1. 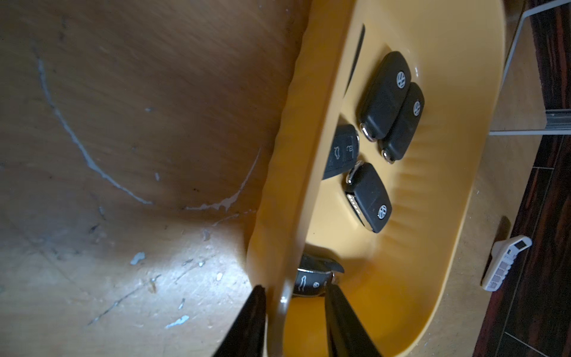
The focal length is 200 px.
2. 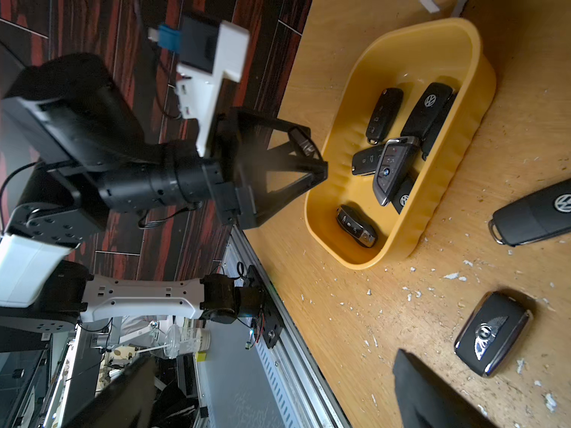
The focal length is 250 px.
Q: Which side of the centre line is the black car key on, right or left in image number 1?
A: right
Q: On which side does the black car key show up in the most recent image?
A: right
